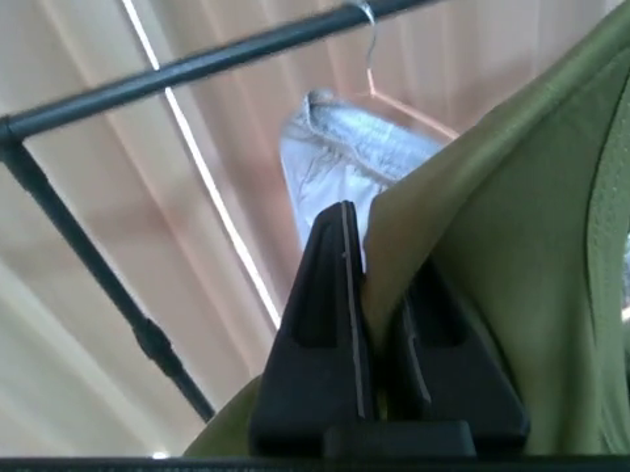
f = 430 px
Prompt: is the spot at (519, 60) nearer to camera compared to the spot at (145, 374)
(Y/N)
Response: Y

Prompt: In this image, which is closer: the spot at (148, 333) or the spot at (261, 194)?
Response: The spot at (148, 333)

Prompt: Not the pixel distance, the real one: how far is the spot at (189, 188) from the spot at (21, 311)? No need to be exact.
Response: About 17 in

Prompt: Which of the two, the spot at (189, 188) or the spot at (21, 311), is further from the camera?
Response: The spot at (21, 311)

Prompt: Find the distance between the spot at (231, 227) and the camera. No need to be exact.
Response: About 31 in

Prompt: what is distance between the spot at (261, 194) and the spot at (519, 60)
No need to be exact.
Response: About 18 in

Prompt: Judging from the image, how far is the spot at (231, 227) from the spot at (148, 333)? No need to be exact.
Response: About 12 in

